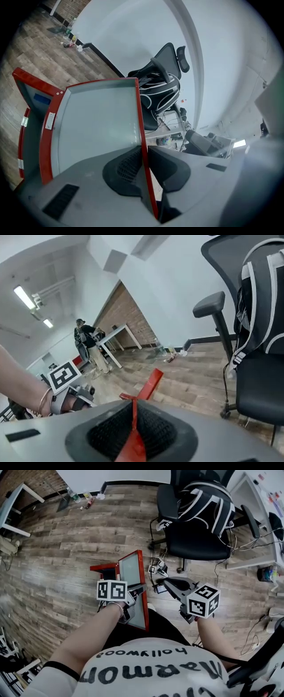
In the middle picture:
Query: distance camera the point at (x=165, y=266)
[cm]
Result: approximately 105.0 centimeters
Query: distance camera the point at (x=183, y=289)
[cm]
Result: approximately 112.3 centimeters
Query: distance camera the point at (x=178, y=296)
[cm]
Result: approximately 120.8 centimeters
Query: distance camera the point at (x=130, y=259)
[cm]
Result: approximately 107.8 centimeters
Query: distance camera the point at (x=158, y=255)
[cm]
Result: approximately 100.4 centimeters
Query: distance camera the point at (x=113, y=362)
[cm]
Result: approximately 310.2 centimeters
